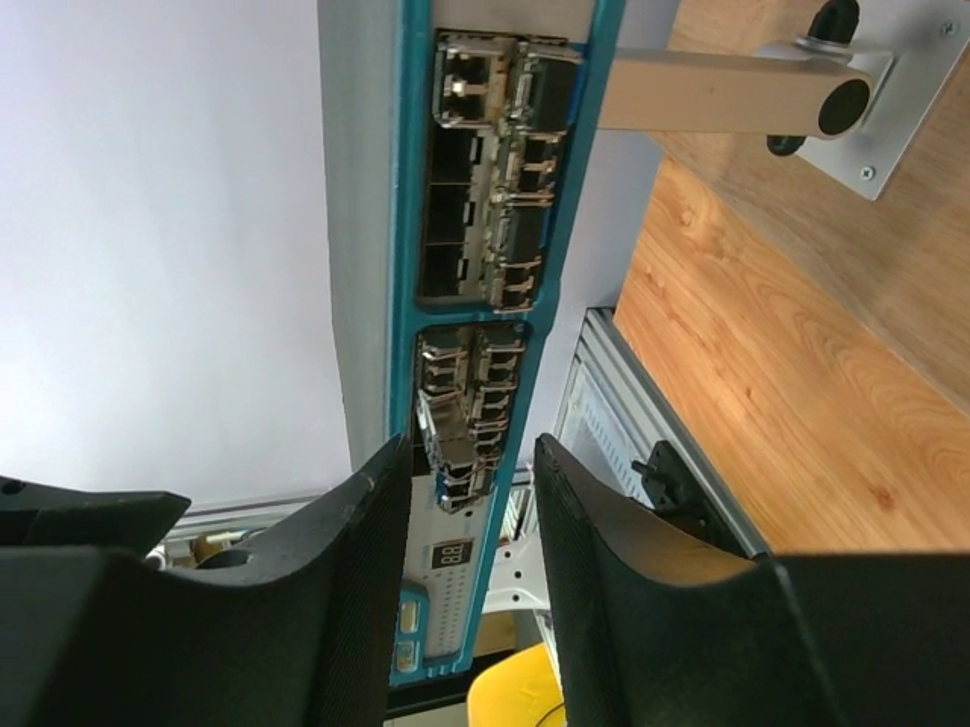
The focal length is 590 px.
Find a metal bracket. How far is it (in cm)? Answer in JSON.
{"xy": [517, 586], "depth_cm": 48.4}
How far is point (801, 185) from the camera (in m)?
0.394
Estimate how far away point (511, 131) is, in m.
0.114
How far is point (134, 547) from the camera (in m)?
0.266
